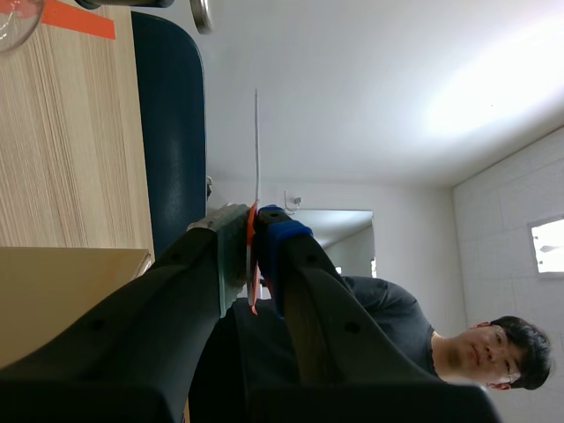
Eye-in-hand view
Do you think the spot at pixel (440, 327) or the spot at pixel (274, 113) is closer to the camera?
Answer: It looks like the spot at pixel (274, 113) is nearer.
I'm trying to tell which is farther from the camera, the spot at pixel (120, 32) or the spot at pixel (69, 139).
Answer: The farther one is the spot at pixel (120, 32).
How far into the scene is the spot at pixel (92, 88), counting from the camera? Give it in m.
Answer: Somewhere near 0.34 m.
how far away is the spot at pixel (501, 144) from the camera in this shot
Give it in m.
Answer: Estimated at 2.05 m.
Does the spot at pixel (324, 166) sit beyond the 1 m mark from the camera? True or false?
Answer: true
Quick check: how far is the spot at pixel (120, 32) from the spot at pixel (501, 144)? Give it in m.
Answer: About 2.23 m, straight-line.
